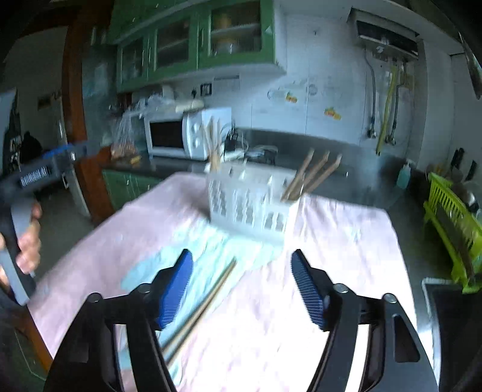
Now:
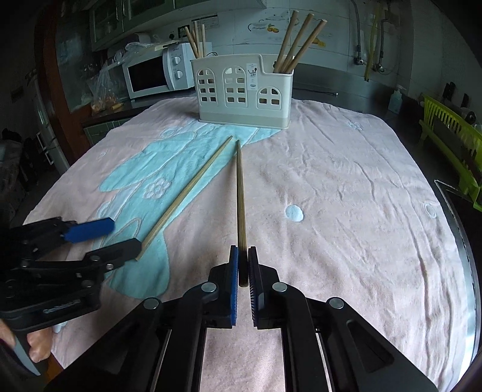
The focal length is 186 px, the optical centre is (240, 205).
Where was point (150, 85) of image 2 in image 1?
[168, 144]
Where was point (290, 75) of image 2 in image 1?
[296, 203]
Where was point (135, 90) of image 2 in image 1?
[154, 146]
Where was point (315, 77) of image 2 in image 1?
[328, 152]
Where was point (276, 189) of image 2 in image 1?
[262, 326]
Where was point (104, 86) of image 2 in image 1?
[125, 132]
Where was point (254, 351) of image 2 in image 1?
out of view
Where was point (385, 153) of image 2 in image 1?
[375, 270]
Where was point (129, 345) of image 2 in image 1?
on the gripper
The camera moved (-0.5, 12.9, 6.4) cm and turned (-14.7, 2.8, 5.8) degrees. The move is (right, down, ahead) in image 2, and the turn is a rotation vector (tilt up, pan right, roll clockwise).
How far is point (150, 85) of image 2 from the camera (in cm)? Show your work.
Same point in image 1: (168, 144)
Lens distortion: too large to triangulate
Estimated depth: about 73.6 cm
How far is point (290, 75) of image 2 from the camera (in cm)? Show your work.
Same point in image 1: (296, 203)
Lens distortion: too large to triangulate
Estimated depth: about 25.0 cm
